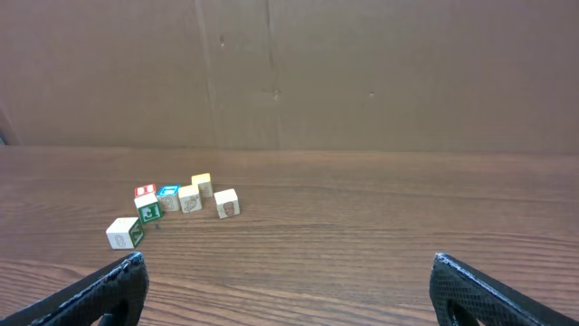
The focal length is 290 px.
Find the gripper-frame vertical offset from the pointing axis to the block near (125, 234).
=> 6.7 in down
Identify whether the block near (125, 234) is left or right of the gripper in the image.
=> left
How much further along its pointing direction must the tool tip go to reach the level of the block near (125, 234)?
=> 9.1 in
